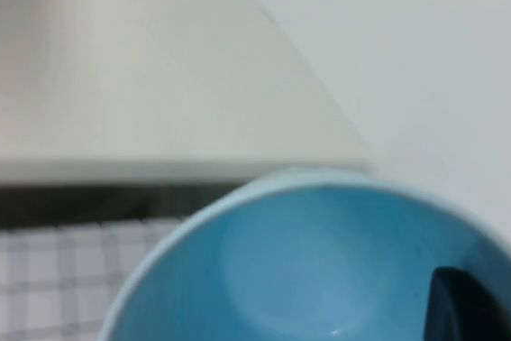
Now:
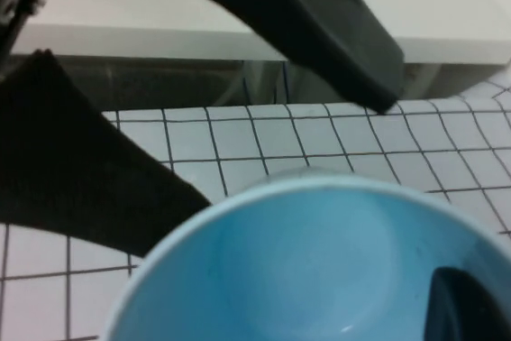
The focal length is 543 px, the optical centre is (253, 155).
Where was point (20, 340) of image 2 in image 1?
out of view
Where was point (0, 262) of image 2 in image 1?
out of view
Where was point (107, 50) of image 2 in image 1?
out of view
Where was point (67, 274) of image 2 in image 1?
out of view
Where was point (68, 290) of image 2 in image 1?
out of view
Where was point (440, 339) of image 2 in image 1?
on the gripper
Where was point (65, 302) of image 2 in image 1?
out of view
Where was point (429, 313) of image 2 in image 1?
on the gripper
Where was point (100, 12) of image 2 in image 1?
out of view
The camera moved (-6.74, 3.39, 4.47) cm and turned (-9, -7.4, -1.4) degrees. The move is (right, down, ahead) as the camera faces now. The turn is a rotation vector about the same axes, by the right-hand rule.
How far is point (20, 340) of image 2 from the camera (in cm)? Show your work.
In image 1: out of view, so can't triangulate
Estimated depth ≈ 34.3 cm
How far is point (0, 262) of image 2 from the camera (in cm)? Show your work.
In image 1: out of view, so can't triangulate
Estimated depth ≈ 37.6 cm
